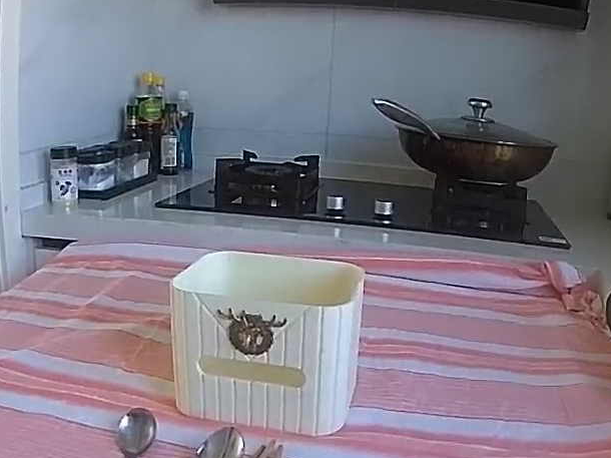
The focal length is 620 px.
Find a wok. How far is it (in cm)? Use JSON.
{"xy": [481, 148], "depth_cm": 104.7}
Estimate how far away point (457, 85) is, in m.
1.389
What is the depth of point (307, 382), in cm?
51.8
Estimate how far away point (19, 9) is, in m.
0.905
